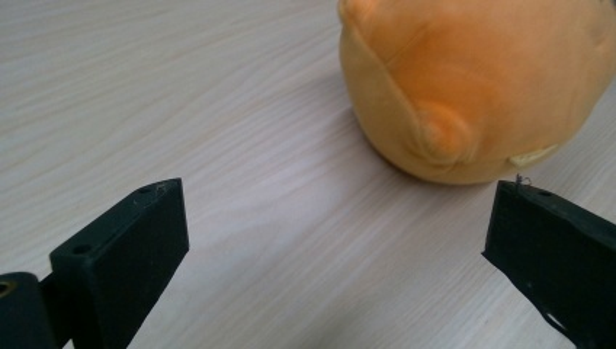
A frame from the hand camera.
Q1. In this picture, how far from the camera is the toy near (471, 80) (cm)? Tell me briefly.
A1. Looks like 14.2 centimetres.

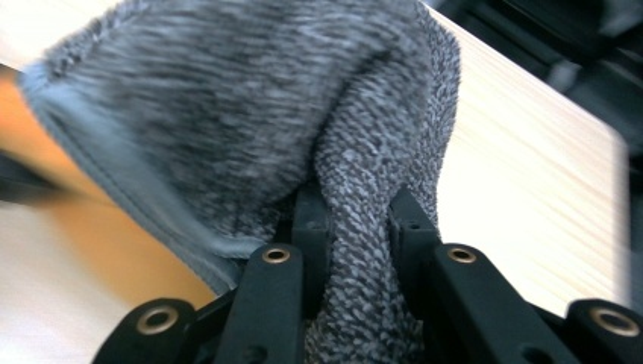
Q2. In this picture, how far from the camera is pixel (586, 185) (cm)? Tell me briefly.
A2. Looks like 34.8 centimetres.

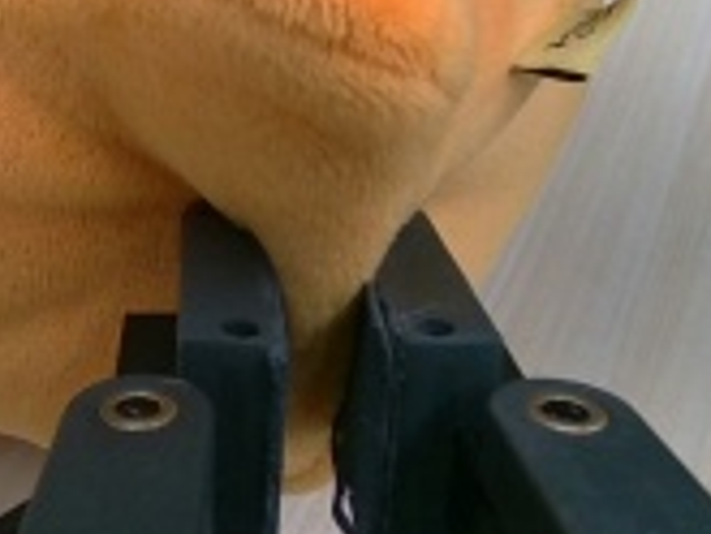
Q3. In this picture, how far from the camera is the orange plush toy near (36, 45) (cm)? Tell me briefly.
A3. Looks like 8.5 centimetres.

